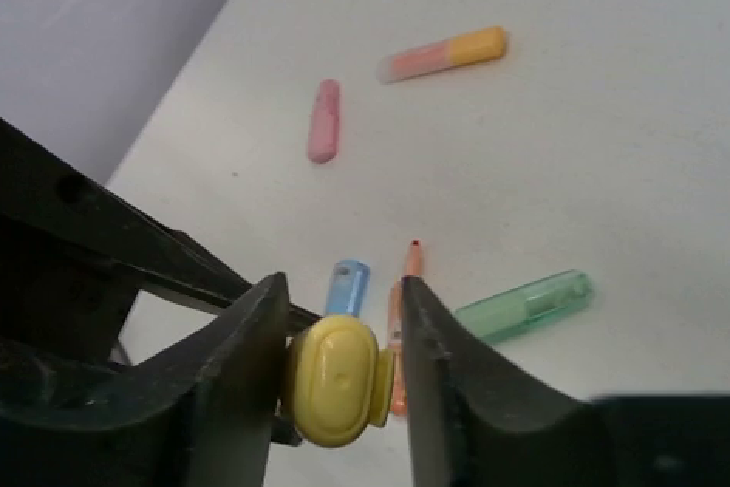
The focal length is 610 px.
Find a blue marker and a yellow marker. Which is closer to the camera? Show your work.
Blue marker: pixel (350, 275), depth ≈ 43.9 cm
Yellow marker: pixel (341, 376), depth ≈ 11.7 cm
Depths: 11.7 < 43.9
Answer: yellow marker
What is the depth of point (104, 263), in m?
0.176
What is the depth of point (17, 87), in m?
0.734
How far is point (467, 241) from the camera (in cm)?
40.3
